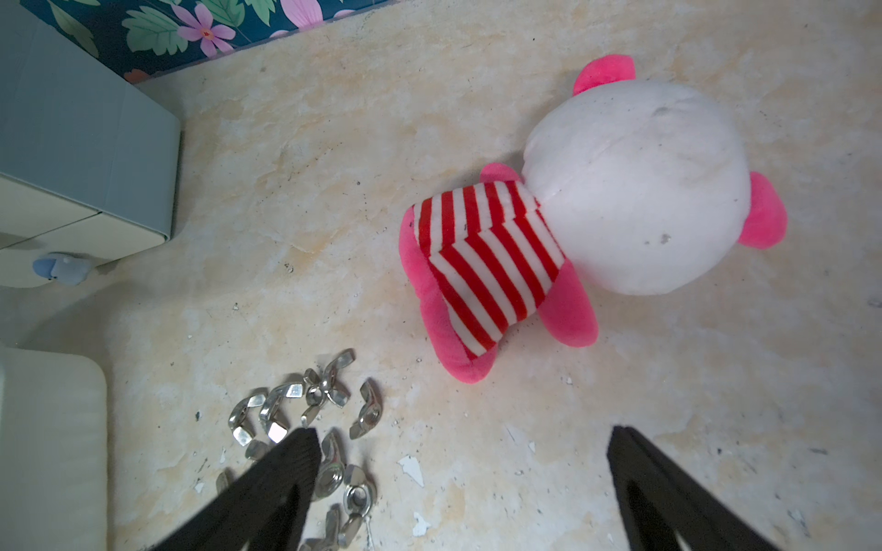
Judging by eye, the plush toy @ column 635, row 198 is fourteen centimetres from the camera.
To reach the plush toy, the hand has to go right.
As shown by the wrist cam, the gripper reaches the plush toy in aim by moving up.
